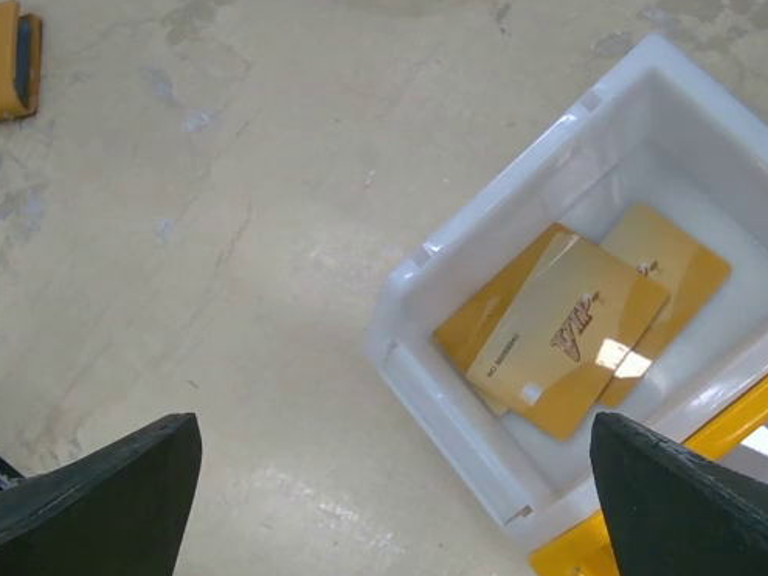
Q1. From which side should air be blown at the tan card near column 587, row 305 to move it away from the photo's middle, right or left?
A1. left

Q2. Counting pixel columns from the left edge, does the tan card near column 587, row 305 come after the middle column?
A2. yes

